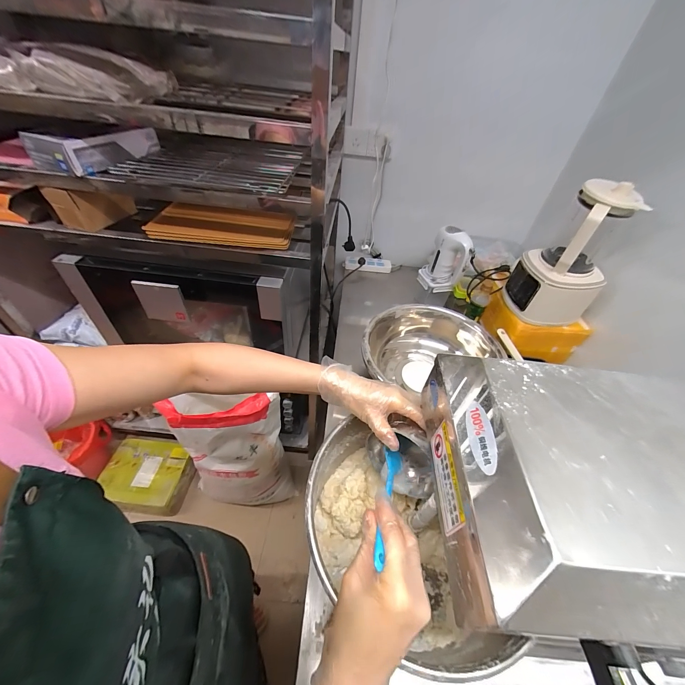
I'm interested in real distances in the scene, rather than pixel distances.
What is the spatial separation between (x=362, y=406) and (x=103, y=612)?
11.77 inches

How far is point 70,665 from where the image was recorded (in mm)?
195

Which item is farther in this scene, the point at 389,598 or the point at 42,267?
the point at 42,267

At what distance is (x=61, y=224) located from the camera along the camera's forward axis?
2.325 ft

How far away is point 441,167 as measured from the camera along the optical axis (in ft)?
4.429

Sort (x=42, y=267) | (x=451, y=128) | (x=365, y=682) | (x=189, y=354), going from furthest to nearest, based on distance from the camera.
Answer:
(x=451, y=128) > (x=42, y=267) > (x=189, y=354) > (x=365, y=682)

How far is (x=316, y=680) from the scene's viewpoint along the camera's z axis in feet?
0.736

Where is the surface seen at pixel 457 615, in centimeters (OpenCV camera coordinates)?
(9.0, 21.5, 22.9)

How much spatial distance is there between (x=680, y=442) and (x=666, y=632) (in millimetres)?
142

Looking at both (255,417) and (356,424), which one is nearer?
(356,424)

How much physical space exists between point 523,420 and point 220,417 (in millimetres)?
769

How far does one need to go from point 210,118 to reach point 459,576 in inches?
29.89

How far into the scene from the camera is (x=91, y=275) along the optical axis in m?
0.778

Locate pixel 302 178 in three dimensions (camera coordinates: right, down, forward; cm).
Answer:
(-10.3, -42.7, 75.8)

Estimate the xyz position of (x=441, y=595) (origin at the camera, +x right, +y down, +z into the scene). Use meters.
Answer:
(0.146, 0.374, 0.430)

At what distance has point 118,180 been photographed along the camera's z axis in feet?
1.998

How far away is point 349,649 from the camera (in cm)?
22.1

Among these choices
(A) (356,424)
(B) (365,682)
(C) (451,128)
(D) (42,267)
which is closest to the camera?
(B) (365,682)

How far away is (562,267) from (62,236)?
1277 millimetres

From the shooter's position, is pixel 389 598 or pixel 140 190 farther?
pixel 140 190

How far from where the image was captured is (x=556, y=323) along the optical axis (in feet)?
2.737

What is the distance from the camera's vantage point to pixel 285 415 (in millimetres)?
1253

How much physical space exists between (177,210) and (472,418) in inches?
34.11
